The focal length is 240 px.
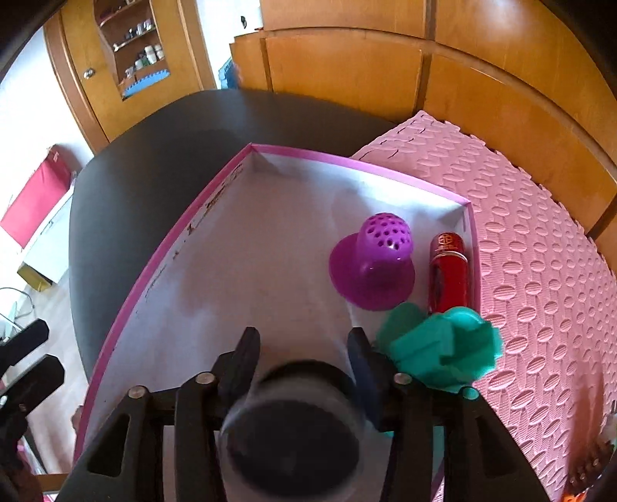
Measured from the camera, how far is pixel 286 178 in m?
0.19

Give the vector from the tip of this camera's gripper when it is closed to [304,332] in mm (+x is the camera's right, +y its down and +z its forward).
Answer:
(-1, 0, 3)

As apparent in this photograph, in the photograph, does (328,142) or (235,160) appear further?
(328,142)

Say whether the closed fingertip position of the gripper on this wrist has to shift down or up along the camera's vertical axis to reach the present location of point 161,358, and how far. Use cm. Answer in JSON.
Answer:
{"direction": "down", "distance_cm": 2.0}

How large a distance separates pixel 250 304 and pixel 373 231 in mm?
83

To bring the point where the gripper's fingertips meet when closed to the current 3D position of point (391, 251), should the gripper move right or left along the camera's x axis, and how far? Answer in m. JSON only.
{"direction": "right", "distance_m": 0.043}

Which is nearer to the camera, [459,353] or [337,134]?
[459,353]

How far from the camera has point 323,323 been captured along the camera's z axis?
0.440 ft

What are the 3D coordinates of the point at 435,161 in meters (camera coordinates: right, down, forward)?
(0.147, -0.121, 0.216)

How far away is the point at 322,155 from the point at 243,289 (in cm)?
11.7

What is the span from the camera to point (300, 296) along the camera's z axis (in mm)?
143

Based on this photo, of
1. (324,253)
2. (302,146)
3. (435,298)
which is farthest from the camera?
(302,146)

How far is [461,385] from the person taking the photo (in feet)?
0.23

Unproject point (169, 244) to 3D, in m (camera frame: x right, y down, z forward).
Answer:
(-0.087, -0.016, 0.136)

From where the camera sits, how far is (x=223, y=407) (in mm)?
67

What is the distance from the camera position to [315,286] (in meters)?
0.15

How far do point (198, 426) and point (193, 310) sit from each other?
9.9cm

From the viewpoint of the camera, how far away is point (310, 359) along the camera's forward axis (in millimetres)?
123

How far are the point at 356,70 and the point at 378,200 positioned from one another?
0.34 m

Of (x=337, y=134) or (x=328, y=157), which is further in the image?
(x=337, y=134)

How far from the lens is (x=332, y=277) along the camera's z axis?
147 mm

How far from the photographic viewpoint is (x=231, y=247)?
16.3cm

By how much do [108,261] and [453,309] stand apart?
323 millimetres

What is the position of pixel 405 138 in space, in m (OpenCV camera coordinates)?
(0.124, -0.159, 0.238)

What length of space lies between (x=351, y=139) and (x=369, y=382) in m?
0.31

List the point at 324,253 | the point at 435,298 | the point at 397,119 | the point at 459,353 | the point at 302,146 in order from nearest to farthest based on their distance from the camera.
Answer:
the point at 459,353 → the point at 435,298 → the point at 324,253 → the point at 302,146 → the point at 397,119

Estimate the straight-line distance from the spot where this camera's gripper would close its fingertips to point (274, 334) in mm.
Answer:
18
